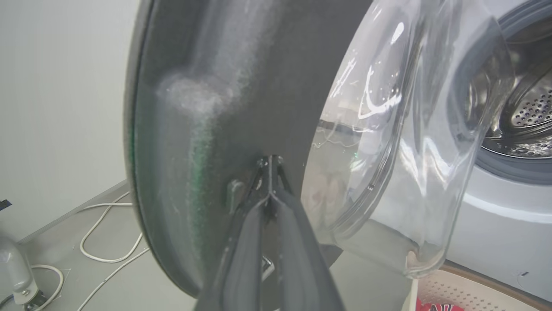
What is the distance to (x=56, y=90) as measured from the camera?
23.10 inches

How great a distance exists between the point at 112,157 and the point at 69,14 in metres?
0.474

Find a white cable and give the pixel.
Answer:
[108, 261]

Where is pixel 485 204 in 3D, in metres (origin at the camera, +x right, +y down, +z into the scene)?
(0.467, 0.121, 0.446)

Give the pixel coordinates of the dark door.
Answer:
(224, 107)

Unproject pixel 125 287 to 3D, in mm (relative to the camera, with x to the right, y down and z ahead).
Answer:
(-410, 378, 562)

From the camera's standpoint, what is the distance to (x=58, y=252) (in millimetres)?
654

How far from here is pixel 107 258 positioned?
0.636 m

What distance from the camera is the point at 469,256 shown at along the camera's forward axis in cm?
51.8

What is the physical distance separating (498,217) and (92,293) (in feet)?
3.356

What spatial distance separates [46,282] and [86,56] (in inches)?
26.64

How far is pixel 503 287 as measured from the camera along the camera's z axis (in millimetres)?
382

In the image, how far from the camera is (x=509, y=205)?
1.394 feet

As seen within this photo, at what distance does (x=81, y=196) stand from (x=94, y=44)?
1.743 feet

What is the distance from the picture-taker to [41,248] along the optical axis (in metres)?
0.662

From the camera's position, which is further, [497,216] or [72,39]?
[72,39]

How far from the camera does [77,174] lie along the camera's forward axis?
28.00 inches

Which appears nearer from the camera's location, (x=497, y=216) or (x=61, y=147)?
(x=497, y=216)
